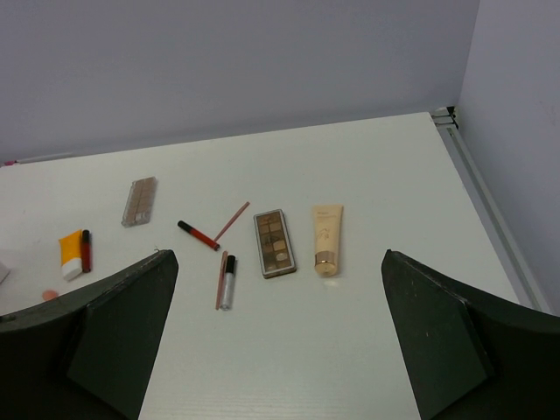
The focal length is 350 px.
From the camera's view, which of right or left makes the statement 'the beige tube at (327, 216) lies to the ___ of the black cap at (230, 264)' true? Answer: right
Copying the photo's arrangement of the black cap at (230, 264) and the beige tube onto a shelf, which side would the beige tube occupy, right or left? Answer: right
